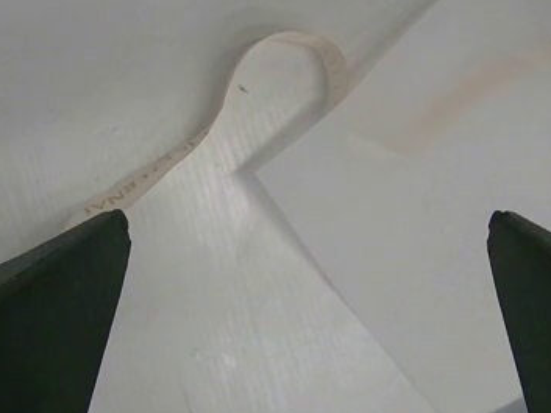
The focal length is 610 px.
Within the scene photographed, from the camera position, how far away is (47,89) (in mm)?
342

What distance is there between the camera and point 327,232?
1.312 ft

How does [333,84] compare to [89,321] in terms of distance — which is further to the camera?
[333,84]

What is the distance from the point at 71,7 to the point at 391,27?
205 millimetres

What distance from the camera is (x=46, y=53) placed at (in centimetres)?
34.1

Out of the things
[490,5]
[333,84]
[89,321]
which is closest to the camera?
[89,321]

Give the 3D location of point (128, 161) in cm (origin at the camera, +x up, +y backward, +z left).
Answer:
(2.7, -35.8, 8.4)

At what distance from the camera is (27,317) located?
102 mm

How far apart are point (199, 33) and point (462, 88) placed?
0.631ft

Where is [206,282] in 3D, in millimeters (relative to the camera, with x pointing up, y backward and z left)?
(-45, -376, 41)

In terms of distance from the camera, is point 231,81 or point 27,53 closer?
point 27,53

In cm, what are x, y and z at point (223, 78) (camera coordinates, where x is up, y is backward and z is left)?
(7.9, -37.3, 3.1)

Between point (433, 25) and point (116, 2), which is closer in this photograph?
point (116, 2)

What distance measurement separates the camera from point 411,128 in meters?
0.417

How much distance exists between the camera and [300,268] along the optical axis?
39.5 cm

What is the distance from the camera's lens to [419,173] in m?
0.420

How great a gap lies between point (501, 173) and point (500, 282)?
1.076 ft

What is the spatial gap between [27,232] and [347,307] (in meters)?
0.201

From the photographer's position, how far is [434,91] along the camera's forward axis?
421mm

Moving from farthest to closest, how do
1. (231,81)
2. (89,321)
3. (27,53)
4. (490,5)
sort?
(490,5), (231,81), (27,53), (89,321)

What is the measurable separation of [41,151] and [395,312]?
246 mm

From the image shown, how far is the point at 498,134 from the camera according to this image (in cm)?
44.1

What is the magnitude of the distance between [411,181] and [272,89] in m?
0.117
